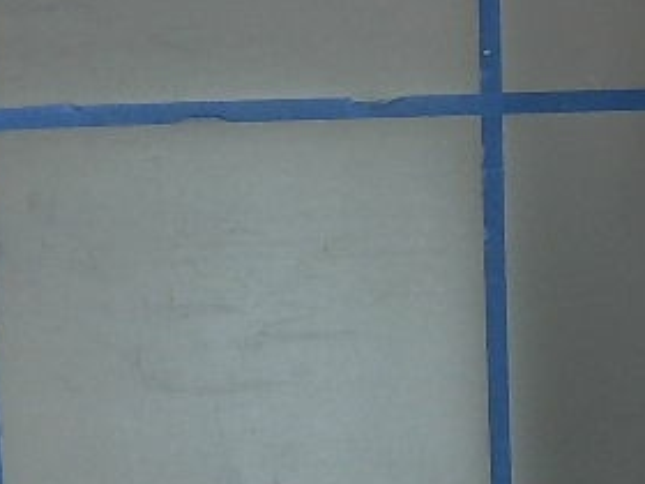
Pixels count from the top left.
the table at <210, 356> further than 41 in from cam No.
What is the depth value of point <33, 330>? 20.9 in.
Camera distance of point <150, 367>? 20.6 in.
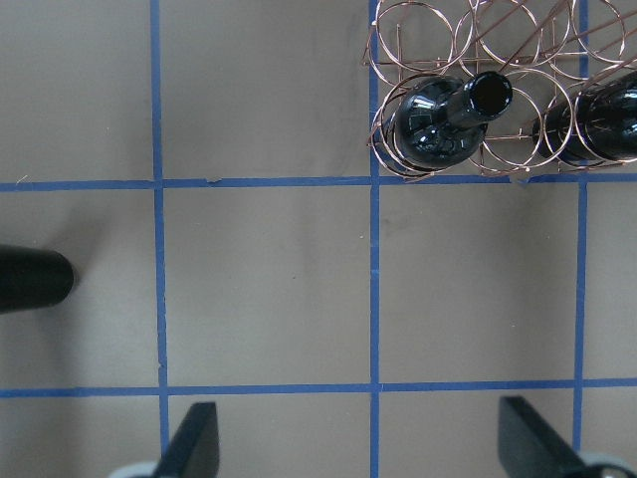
the basket at <478, 41> further than 10 in from cam Yes.
What is the depth value of point <42, 268>? 18.4 in.
Camera distance of point <518, 425>? 5.1 in.
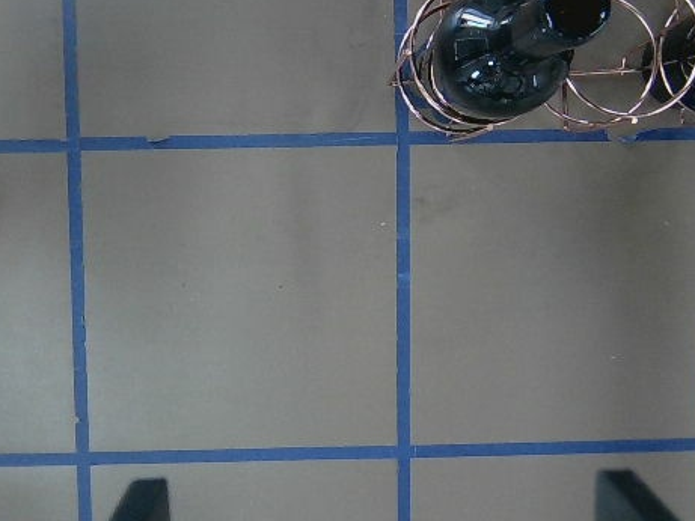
point <630, 416> further than 9 in from cam Yes.
What is the depth value of point <532, 497>? 21.8 in.
Camera distance of point <502, 258>? 20.9 in.
